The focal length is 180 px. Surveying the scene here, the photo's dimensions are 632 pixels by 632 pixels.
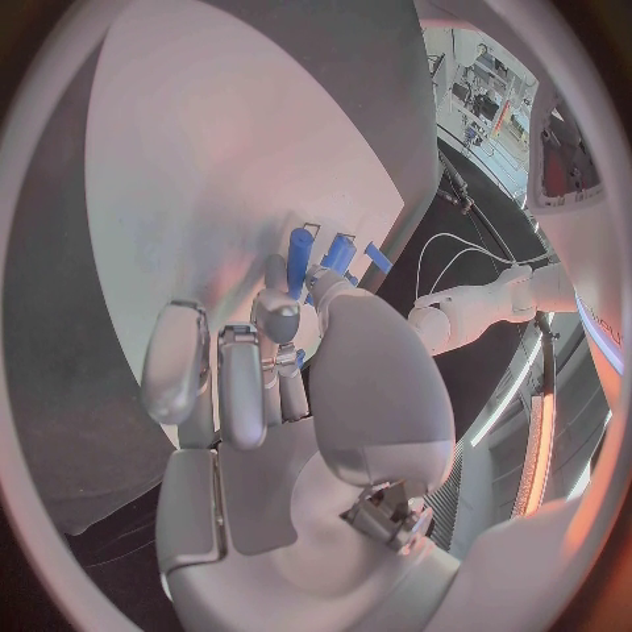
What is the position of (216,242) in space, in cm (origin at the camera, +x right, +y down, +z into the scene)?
(-5.0, -3.2, 8.6)

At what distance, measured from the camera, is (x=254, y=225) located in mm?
98

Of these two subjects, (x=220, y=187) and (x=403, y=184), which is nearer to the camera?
(x=220, y=187)

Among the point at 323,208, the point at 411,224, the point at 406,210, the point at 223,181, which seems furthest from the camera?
the point at 411,224

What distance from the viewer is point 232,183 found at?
72 mm

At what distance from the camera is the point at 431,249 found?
0.58m

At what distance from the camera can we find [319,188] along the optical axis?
4.61 inches

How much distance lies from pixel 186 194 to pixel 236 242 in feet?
0.13

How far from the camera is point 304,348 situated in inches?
14.11

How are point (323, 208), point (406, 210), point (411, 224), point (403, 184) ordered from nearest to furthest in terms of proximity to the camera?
point (323, 208), point (403, 184), point (406, 210), point (411, 224)

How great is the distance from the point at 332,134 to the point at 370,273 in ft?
1.11

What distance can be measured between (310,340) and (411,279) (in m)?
0.54

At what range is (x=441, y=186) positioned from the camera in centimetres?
51.0

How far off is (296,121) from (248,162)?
33 mm

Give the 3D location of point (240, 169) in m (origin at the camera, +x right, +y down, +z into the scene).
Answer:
(-0.033, -0.056, 0.070)

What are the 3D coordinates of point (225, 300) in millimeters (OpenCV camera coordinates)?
(-59, -8, 117)

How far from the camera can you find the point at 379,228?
0.26 metres

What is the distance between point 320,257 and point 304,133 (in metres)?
0.09

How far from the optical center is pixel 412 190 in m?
0.28

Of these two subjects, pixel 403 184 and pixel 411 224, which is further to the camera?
pixel 411 224

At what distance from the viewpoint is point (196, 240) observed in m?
0.08

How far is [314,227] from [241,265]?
0.06 meters

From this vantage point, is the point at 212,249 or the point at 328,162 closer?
the point at 212,249
